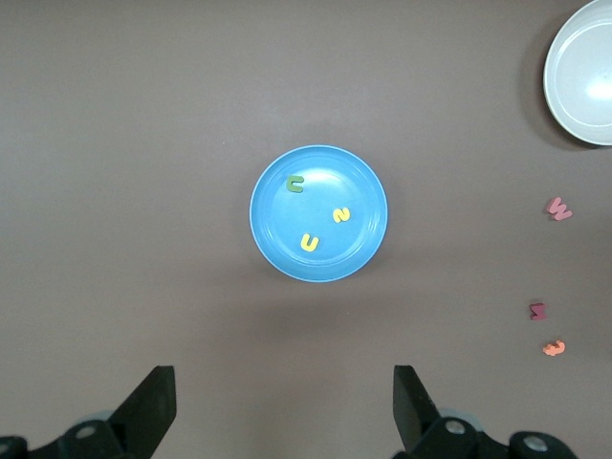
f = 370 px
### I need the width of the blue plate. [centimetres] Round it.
20

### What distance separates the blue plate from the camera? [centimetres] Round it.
55

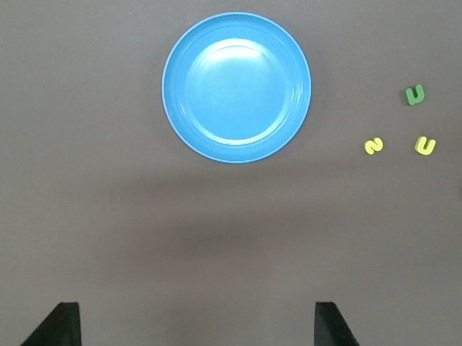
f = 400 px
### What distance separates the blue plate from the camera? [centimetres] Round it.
54

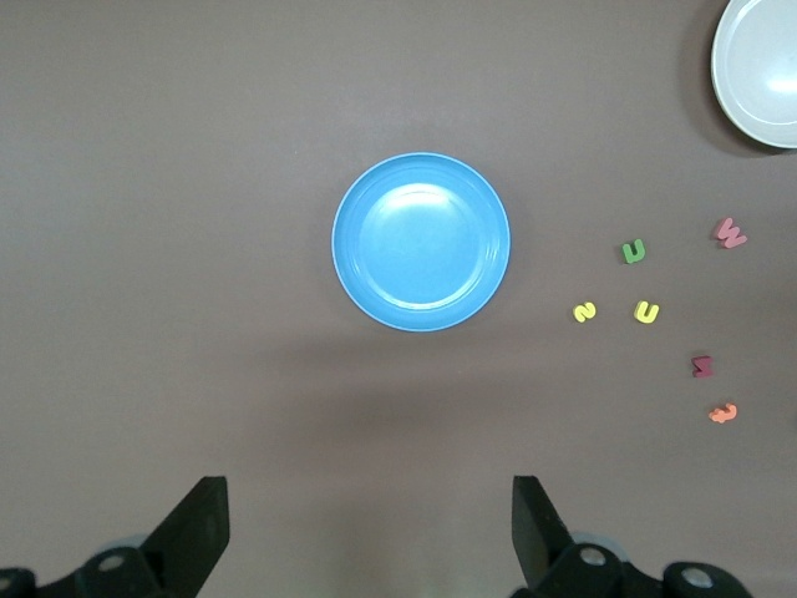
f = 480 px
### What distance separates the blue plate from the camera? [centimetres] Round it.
55

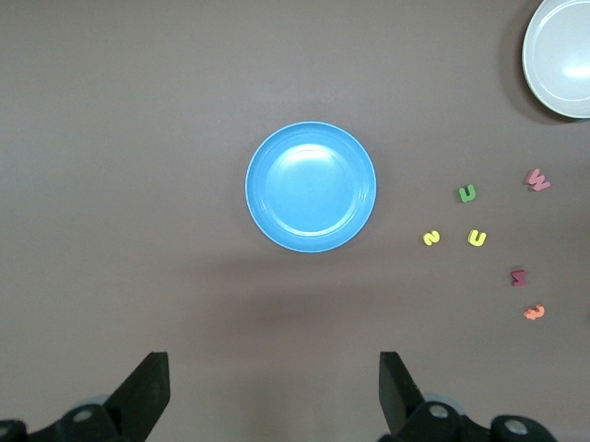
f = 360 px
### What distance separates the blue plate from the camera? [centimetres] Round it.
55

